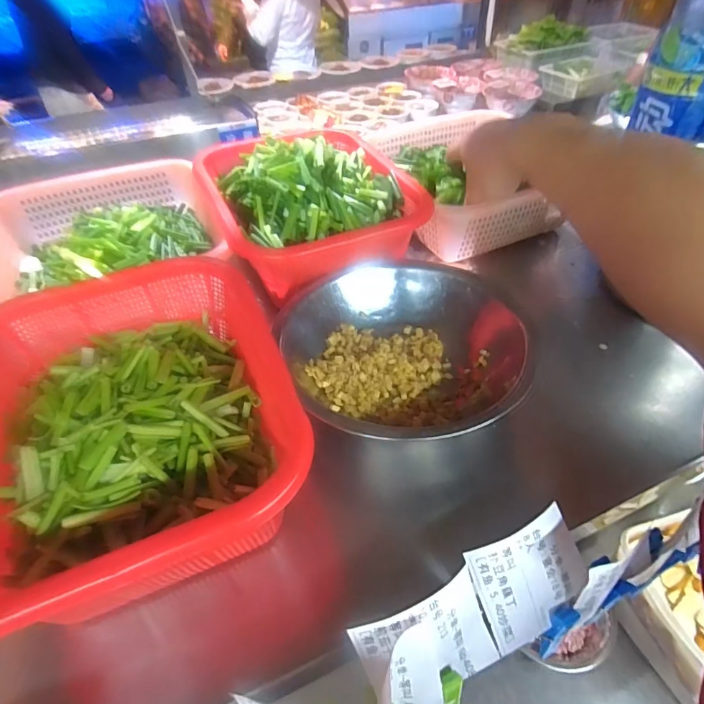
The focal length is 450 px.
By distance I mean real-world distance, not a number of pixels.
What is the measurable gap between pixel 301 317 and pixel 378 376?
0.249 feet

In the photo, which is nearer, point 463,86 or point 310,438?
point 310,438

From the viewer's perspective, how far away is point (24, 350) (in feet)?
1.058

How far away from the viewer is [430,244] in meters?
0.469

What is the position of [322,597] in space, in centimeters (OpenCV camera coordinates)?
(-1.8, 15.6, 28.3)

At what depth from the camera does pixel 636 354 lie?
419 mm

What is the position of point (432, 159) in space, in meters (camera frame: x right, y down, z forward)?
(0.094, -0.224, 0.530)

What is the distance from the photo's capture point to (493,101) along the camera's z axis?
2396 mm

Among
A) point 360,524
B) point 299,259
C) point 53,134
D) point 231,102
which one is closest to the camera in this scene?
point 360,524

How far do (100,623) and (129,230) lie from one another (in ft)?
1.030

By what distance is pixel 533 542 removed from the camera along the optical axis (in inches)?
9.21

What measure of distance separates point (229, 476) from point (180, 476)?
0.087 feet

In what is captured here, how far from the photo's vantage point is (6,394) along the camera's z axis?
0.299m

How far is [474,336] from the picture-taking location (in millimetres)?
353

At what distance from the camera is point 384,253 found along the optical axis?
0.411 meters

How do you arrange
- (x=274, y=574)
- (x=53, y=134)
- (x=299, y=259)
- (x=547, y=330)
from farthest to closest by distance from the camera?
1. (x=53, y=134)
2. (x=547, y=330)
3. (x=299, y=259)
4. (x=274, y=574)

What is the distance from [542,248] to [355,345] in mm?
277

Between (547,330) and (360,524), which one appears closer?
(360,524)

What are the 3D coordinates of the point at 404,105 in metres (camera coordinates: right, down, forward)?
(0.288, -1.350, 2.520)

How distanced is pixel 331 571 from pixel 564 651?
21.94 inches

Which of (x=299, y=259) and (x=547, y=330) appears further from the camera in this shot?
(x=547, y=330)

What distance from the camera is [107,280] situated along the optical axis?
33.2cm
